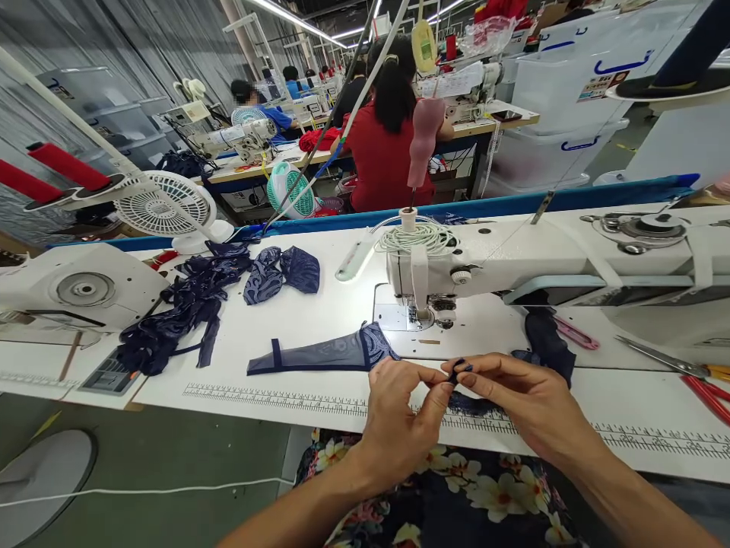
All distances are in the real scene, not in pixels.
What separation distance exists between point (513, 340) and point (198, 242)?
81.2cm

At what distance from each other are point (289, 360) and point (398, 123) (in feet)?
3.376

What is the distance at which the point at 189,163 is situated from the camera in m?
1.417

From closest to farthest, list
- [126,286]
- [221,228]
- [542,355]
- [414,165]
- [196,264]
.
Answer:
[414,165] → [542,355] → [126,286] → [196,264] → [221,228]

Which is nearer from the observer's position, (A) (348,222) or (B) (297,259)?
(B) (297,259)

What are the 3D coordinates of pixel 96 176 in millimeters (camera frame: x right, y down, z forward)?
(-541, -260, 430)

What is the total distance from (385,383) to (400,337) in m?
0.148

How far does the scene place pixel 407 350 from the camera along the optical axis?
371 millimetres

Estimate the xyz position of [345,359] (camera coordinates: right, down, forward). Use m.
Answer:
(-0.031, 0.175, 0.370)

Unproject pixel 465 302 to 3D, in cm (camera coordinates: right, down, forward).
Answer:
(16.9, 6.5, 42.6)

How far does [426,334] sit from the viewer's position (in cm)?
38.9

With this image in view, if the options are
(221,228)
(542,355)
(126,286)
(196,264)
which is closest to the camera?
(542,355)

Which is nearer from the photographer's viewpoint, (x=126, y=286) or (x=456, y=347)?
(x=456, y=347)

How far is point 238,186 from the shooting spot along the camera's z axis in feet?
4.830

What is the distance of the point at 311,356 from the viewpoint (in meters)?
0.377

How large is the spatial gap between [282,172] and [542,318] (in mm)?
1129

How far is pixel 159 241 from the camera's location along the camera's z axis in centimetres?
84.1

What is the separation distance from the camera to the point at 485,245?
23.1cm

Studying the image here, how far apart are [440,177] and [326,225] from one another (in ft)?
5.061

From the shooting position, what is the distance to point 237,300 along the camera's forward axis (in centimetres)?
50.0

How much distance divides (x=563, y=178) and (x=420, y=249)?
5.583 ft

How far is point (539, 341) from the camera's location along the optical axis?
35.8 centimetres
